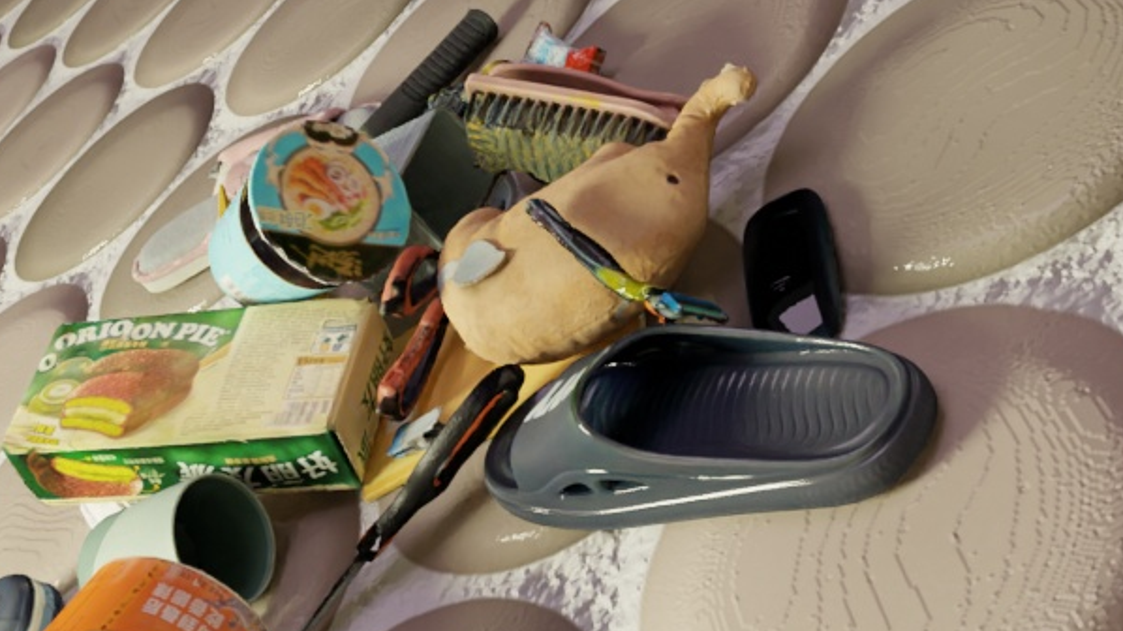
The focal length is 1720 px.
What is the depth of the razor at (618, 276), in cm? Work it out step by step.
Edge pixels: (526, 201), (726, 323)
Physical size parallel to the image plane ~ 12.6 cm
Size in the image = sqrt((726 - 526)**2 + (323 - 201)**2) = 234 px
Depth = focal length * physical size / size in the image = 1720 * 12.6 / 234 = 92.6 cm
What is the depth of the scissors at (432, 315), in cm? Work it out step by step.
Edge pixels: (499, 173), (381, 415)
Physical size parallel to the image plane ~ 16.9 cm
Size in the image = sqrt((499 - 381)**2 + (415 - 173)**2) = 269 px
Depth = focal length * physical size / size in the image = 1720 * 16.9 / 269 = 108.1 cm
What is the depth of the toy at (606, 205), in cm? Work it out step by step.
Edge pixels: (437, 275), (754, 92)
Physical size parallel to the image plane ~ 21.3 cm
Size in the image = sqrt((754 - 437)**2 + (275 - 92)**2) = 366 px
Depth = focal length * physical size / size in the image = 1720 * 21.3 / 366 = 100.1 cm
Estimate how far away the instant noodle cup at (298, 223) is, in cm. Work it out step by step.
Edge pixels: (210, 236), (410, 235)
Physical size parallel to the image plane ~ 13.1 cm
Size in the image = sqrt((410 - 210)**2 + (236 - 235)**2) = 200 px
Depth = focal length * physical size / size in the image = 1720 * 13.1 / 200 = 112.7 cm
